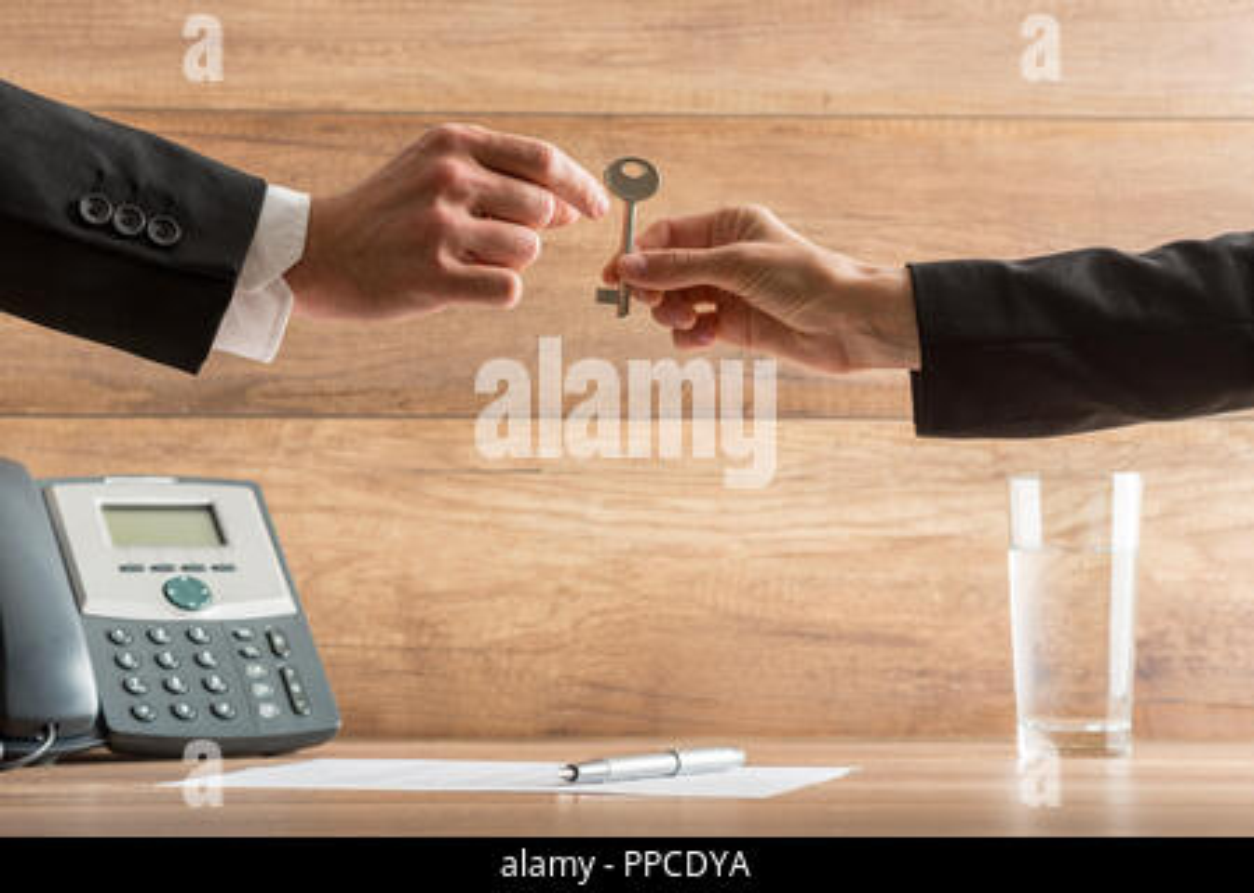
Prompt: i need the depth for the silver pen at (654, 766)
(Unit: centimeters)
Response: 123.4 cm

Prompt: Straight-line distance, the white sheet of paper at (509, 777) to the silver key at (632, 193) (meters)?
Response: 0.355 m

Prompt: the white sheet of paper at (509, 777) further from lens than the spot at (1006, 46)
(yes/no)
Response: no

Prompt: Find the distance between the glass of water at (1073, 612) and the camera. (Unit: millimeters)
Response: 1410 mm

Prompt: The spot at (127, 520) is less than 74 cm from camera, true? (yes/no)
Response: no

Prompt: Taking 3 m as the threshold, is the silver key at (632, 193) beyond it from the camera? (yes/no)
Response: no

